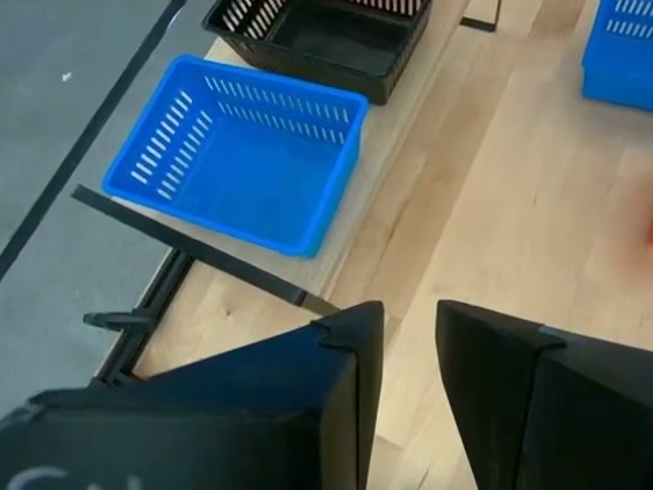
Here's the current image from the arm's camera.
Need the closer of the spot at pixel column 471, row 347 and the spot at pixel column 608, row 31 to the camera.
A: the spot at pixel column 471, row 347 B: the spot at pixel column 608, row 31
A
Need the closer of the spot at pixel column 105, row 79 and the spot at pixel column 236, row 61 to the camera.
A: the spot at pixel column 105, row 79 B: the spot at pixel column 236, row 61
B
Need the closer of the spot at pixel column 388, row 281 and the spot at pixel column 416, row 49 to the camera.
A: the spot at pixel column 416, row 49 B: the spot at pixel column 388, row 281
A
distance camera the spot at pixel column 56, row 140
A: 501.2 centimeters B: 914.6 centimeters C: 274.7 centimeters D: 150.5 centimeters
D
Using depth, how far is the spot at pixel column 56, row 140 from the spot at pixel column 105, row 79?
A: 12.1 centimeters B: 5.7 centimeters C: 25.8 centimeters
C
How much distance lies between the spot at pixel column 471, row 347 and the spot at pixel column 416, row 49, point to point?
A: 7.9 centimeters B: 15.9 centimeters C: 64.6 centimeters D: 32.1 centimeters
D
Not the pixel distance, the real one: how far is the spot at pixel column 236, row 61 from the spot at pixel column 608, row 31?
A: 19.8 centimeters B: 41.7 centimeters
B
